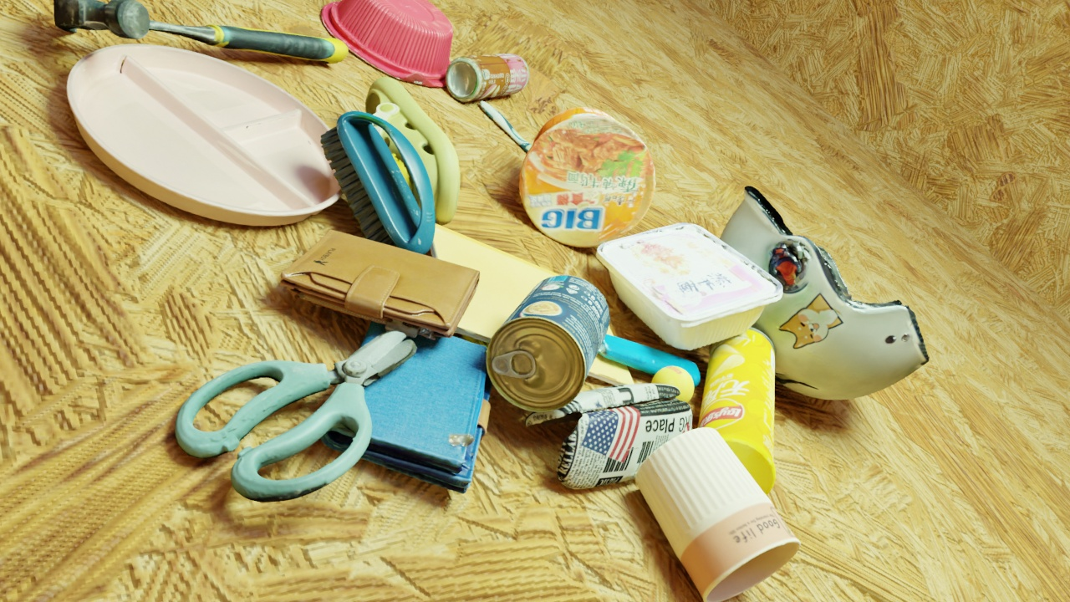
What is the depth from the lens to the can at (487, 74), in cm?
106.5
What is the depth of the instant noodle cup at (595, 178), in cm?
88.9
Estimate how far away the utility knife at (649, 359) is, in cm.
75.1
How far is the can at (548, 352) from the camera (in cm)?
60.4
